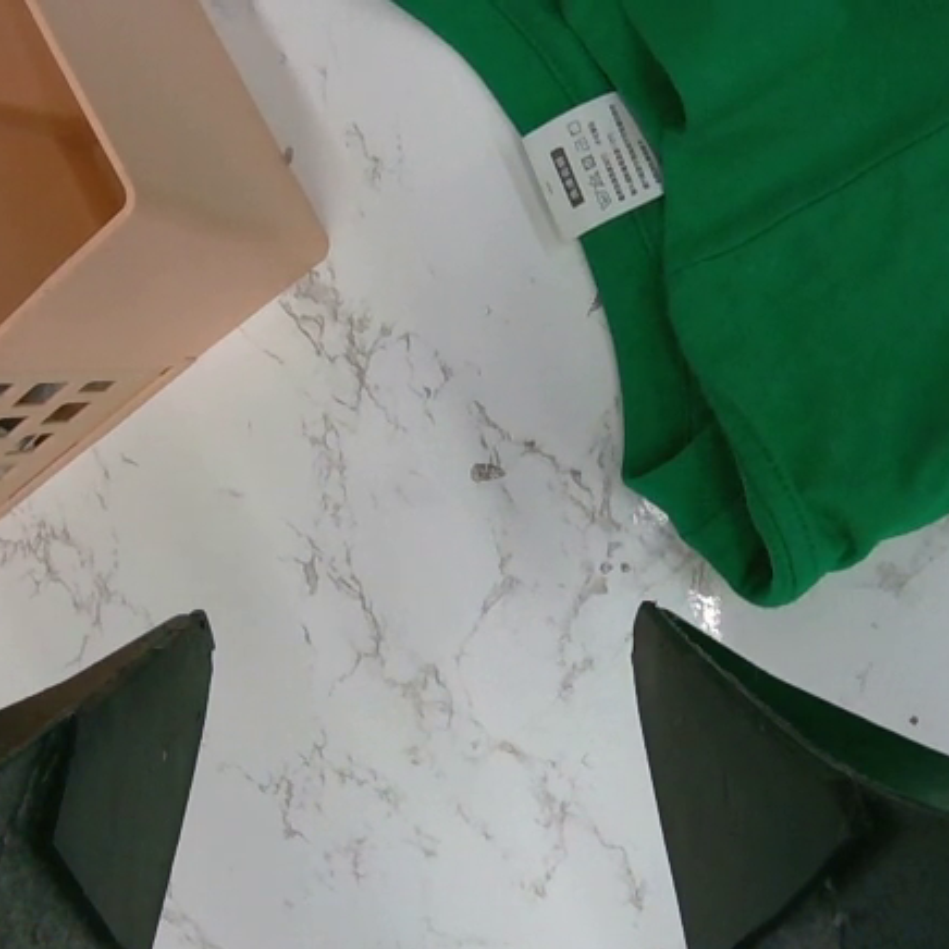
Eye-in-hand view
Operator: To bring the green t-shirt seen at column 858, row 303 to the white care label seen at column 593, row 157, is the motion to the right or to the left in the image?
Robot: left
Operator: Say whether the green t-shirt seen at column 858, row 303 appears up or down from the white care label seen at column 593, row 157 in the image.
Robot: down
